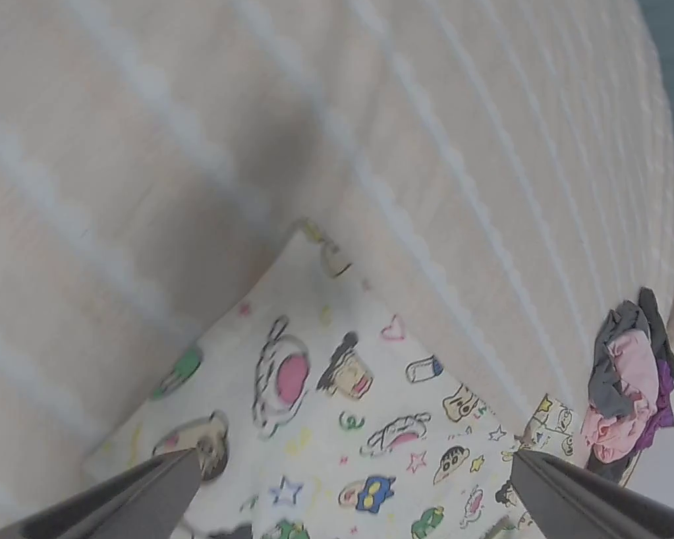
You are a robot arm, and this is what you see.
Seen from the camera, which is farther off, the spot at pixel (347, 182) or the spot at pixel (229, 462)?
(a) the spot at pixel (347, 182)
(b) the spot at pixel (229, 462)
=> a
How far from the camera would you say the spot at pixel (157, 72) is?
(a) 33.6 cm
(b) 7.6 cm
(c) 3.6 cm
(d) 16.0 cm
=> d
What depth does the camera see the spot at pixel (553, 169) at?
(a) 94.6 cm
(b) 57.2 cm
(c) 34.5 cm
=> c
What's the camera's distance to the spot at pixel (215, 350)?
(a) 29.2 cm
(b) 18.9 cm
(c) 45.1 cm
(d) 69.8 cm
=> b
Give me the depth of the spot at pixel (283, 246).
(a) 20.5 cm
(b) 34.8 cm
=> a
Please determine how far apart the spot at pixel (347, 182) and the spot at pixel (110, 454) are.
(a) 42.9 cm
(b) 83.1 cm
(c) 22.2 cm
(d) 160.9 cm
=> c
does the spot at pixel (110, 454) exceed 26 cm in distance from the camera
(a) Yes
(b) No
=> b
